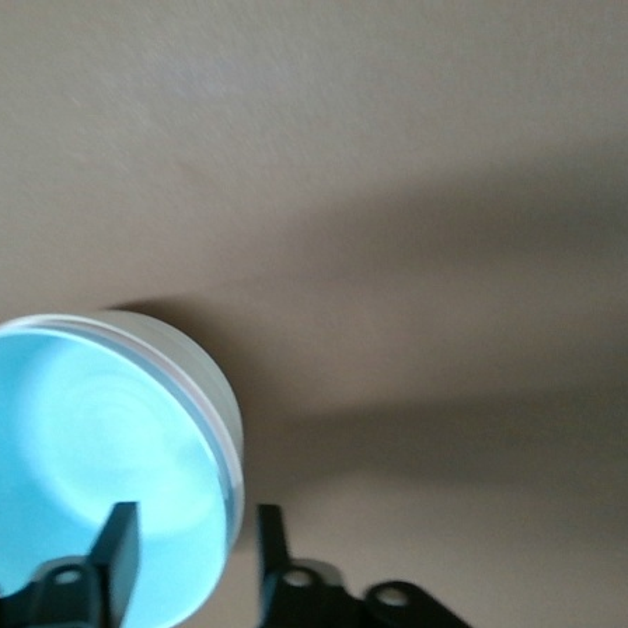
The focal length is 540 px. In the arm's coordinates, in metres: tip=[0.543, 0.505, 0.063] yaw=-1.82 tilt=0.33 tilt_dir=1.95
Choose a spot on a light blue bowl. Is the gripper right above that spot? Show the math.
Light blue bowl: pixel (52, 419)
Spot straight below the gripper: (247, 440)
Offset right in the picture ≈ -0.077 m
Offset up in the picture ≈ 0.008 m
Picture right, in the arm's axes = (cos(yaw), sin(yaw)) = (cos(-1.82), sin(-1.82)) = (-0.247, -0.969)
Picture up, in the arm's axes = (-sin(yaw), cos(yaw)) = (0.969, -0.247)
Move = offset right * picture right + offset up * picture up = -0.077 * (-0.247, -0.969) + 0.008 * (0.969, -0.247) = (0.027, 0.073) m
Goal = tip + move = (0.543, 0.505) + (0.027, 0.073) = (0.570, 0.578) m
Length of the move = sqrt(0.027^2 + 0.073^2) = 0.078 m
Lined up (within 0.02 m)? 0.078 >= 0.02, so no
